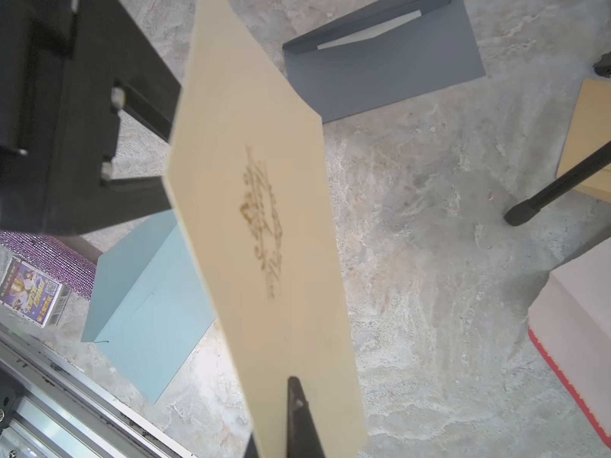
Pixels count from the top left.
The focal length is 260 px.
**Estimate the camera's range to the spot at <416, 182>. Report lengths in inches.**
Its depth is about 12.6 inches.

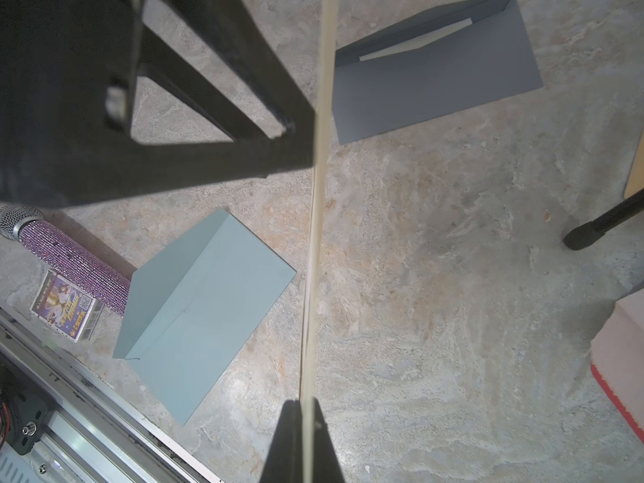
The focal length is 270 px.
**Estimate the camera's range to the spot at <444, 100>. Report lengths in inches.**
Its depth is about 13.3 inches.

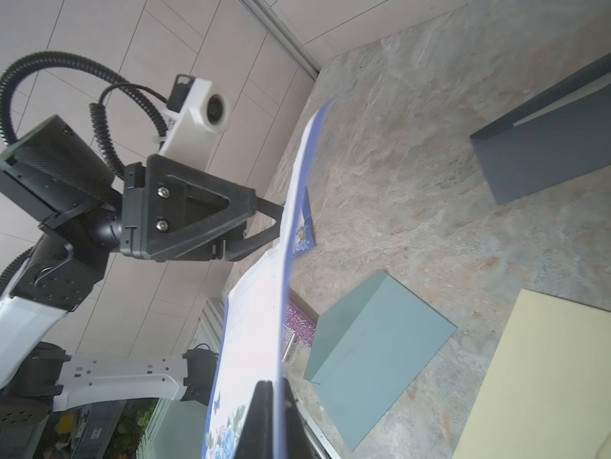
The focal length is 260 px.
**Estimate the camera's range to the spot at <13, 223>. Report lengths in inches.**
Its depth is about 18.7 inches.

